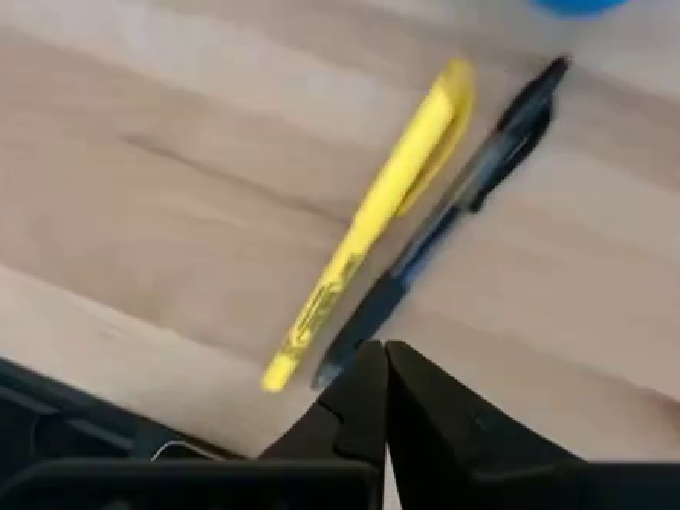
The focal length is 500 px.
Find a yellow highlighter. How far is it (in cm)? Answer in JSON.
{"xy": [420, 151], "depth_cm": 16.3}
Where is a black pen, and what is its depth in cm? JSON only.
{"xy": [520, 129], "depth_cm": 16.1}
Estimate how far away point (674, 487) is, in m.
0.034
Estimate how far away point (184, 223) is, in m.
0.190
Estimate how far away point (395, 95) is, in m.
0.167
